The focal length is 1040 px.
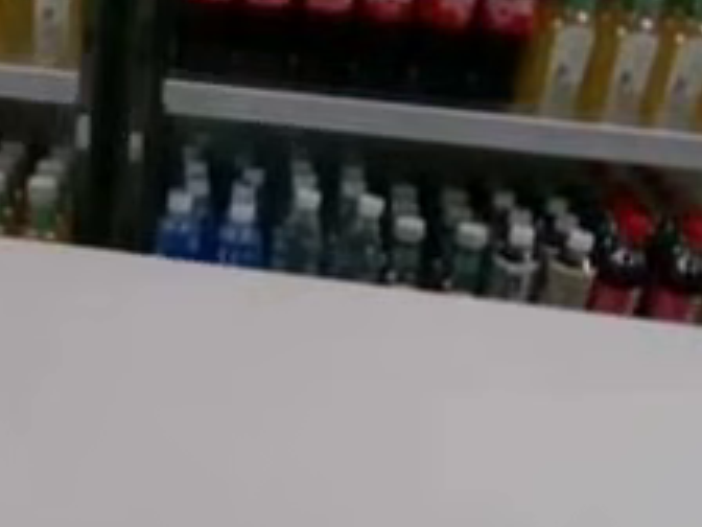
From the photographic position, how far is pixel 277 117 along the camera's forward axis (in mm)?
1316

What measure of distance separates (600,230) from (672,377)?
2.908 ft

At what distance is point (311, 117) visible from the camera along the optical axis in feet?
4.316

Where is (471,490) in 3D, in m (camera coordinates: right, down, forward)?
(0.052, 0.102, 0.474)

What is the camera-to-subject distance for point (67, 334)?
0.531 meters

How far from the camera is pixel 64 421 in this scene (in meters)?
0.460

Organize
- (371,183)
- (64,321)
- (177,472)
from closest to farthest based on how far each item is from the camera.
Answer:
(177,472), (64,321), (371,183)

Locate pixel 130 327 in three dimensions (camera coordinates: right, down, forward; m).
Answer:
(-0.119, 0.034, 0.550)

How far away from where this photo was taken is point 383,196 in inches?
60.54

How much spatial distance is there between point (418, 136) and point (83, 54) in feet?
1.375

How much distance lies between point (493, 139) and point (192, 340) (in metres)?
0.855

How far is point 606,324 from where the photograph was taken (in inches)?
25.82

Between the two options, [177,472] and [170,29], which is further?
[170,29]

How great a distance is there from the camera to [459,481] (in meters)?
0.479

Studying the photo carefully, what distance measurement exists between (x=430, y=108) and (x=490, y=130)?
0.079 meters

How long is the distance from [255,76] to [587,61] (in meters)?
0.396

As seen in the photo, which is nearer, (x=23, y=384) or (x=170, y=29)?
(x=23, y=384)

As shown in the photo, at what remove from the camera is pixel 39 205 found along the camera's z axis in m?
1.341

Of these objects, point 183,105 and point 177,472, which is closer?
point 177,472

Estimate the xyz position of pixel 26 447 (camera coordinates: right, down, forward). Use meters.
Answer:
(-0.142, 0.080, 0.437)

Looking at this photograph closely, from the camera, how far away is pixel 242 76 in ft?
4.320

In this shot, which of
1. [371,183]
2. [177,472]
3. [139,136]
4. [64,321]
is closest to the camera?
[177,472]

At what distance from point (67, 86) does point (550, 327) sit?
837mm
